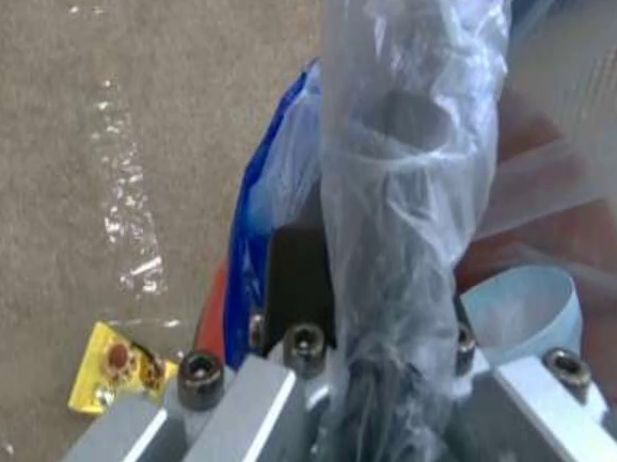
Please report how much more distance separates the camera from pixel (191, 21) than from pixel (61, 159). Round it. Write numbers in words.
Four inches.

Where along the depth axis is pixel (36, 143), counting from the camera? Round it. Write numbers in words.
Eighteen inches.

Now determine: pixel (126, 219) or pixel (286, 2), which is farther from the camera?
Pixel (286, 2).

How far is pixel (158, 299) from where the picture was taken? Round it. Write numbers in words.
Eighteen inches.

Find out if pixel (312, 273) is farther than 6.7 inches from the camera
Nope.

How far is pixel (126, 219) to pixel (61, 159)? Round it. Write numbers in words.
Three inches.

